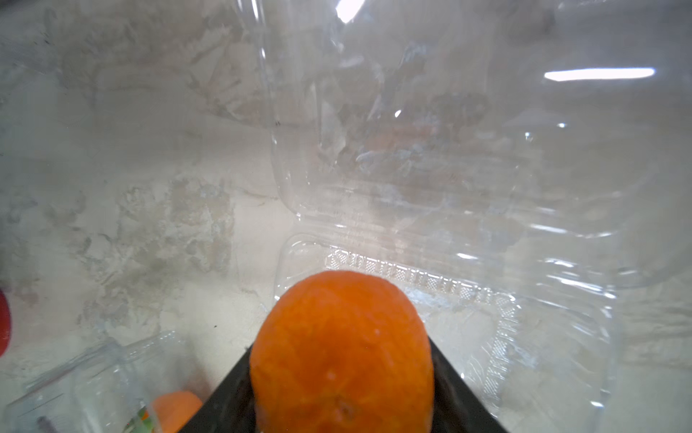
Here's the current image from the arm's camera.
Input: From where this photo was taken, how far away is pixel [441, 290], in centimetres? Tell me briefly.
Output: About 17.6 cm from the camera.
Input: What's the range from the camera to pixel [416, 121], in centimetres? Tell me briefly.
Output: Around 18.1 cm.
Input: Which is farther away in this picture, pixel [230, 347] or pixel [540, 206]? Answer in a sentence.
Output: It would be pixel [230, 347].
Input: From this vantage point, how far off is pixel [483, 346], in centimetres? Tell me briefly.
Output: About 17.0 cm from the camera.
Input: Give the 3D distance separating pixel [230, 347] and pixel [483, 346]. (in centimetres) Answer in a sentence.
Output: It's about 20.5 cm.
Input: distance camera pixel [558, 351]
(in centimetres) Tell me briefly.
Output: Looks like 16.0 cm.
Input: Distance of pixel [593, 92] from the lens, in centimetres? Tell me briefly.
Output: 15.7 cm, roughly.
